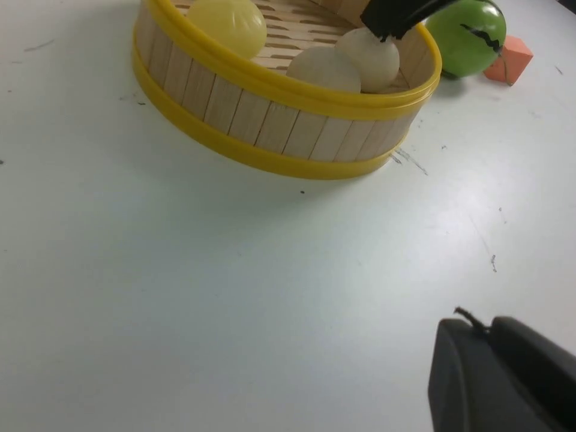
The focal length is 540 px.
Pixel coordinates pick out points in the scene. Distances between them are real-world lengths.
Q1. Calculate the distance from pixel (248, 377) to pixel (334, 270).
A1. 9.1 centimeters

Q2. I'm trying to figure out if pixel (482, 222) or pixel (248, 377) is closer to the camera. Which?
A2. pixel (248, 377)

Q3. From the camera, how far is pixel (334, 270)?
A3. 31.7 centimeters

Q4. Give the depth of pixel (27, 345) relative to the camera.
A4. 22.6 centimeters

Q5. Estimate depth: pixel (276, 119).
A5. 33.3 centimeters

